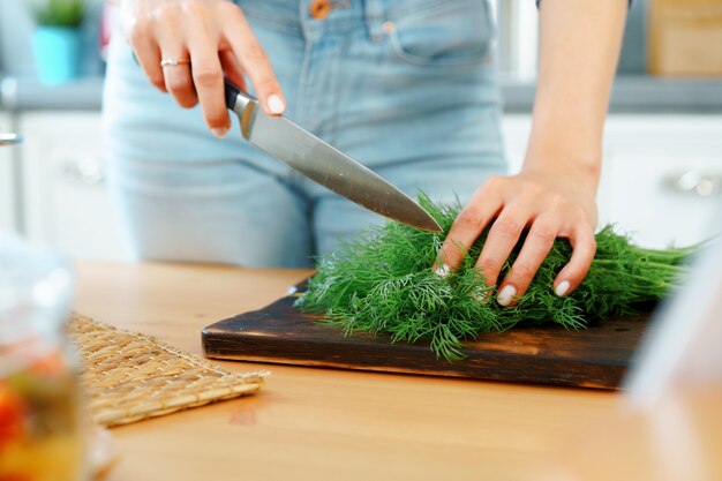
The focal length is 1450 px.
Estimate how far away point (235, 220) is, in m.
1.632
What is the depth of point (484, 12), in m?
1.690
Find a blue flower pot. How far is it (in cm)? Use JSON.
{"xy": [57, 53], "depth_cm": 304.2}
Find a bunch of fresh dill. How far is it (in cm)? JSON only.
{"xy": [461, 295], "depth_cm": 112.1}
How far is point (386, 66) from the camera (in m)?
1.642
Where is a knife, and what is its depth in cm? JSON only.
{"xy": [324, 162], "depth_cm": 121.6}
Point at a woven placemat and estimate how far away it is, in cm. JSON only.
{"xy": [147, 374], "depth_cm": 104.8}
